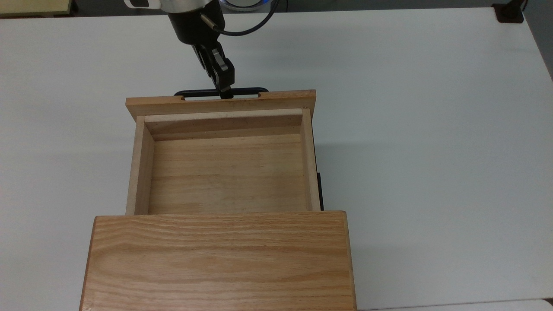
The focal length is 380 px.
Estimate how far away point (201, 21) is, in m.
0.533
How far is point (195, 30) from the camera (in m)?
0.539
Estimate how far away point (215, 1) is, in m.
0.542
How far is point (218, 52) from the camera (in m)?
0.574
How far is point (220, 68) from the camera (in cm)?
57.1
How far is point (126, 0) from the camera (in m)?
0.533
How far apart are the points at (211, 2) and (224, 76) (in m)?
0.104
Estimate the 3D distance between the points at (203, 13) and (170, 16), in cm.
4.9
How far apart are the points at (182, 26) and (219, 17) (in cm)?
5.5
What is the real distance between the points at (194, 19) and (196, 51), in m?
0.084
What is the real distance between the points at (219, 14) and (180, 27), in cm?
5.8
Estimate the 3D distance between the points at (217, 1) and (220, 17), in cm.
2.3
